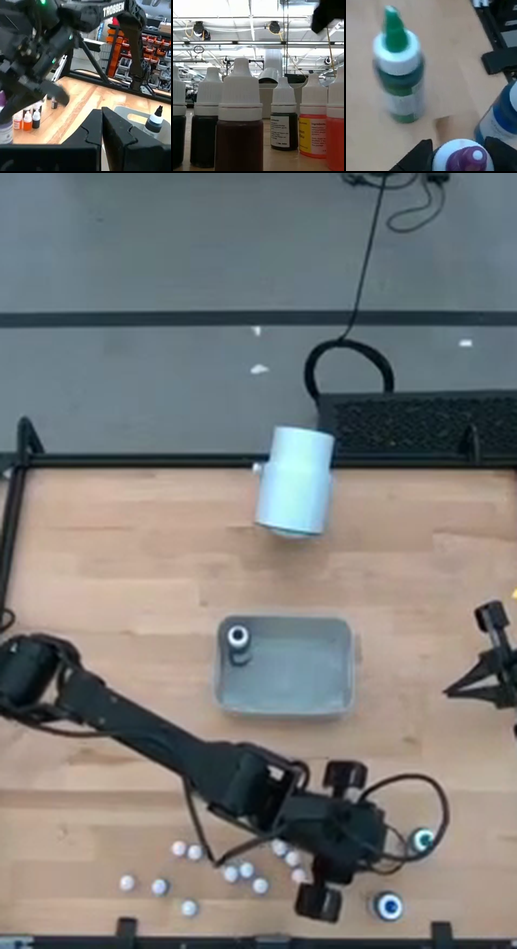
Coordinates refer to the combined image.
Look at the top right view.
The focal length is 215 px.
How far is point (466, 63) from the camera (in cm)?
23.9
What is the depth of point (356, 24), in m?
0.25
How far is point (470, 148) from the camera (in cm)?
7.8
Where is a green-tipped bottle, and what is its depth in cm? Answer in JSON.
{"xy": [397, 64], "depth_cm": 12.2}
